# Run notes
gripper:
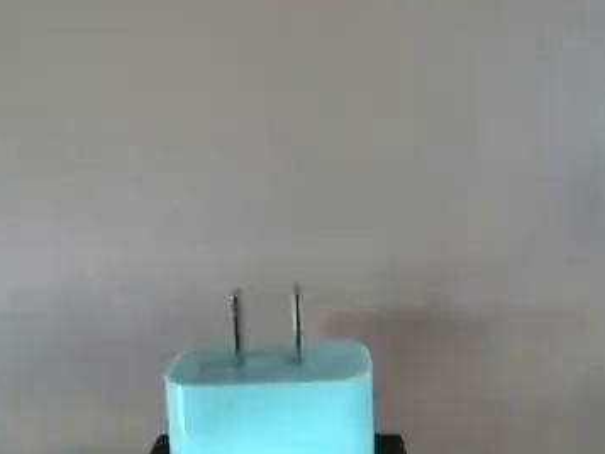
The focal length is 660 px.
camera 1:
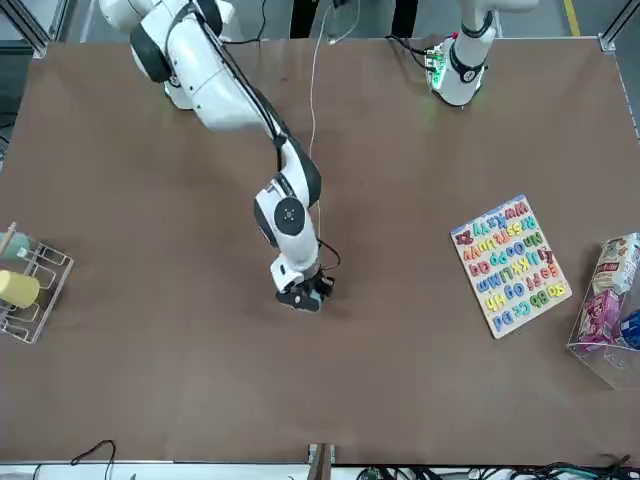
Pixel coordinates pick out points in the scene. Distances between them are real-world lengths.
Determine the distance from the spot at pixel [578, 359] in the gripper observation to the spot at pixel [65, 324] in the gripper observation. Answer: 15.6 cm.
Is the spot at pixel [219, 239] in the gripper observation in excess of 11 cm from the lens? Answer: Yes.
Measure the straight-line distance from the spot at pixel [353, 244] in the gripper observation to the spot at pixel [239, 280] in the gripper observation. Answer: 3.6 cm.
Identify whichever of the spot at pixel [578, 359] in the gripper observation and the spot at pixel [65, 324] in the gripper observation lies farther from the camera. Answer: The spot at pixel [65, 324] in the gripper observation.
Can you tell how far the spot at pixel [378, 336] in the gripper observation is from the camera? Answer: 19.2 cm.
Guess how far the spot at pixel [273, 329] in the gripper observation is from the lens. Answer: 19.8 cm.
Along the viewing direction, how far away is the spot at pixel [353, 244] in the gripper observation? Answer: 19.4 cm.
